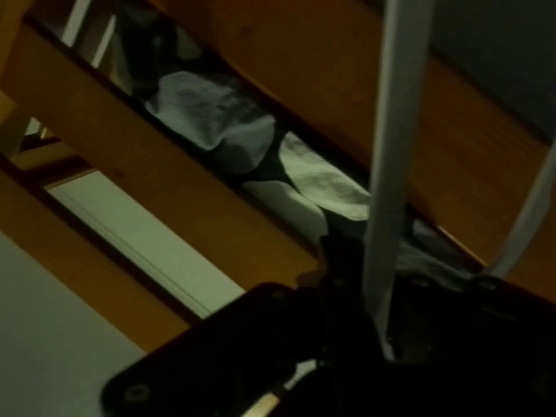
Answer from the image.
distance camera the spot at pixel (186, 206)
Answer in meters. Number only.
Answer: 0.353
Which is nearer to us in this shot, the spot at pixel (251, 194) or the spot at pixel (353, 90)?
Answer: spot at pixel (353, 90)
How much distance separates the camera from the spot at pixel (472, 109)? Answer in meters. Number only.
Answer: 0.282
Which is closer to where the photo was taken from, the spot at pixel (500, 176) or the spot at pixel (234, 165)?
Answer: spot at pixel (500, 176)
From the camera, how far is the spot at pixel (475, 241)? Answer in meters. Number only.
Answer: 0.311
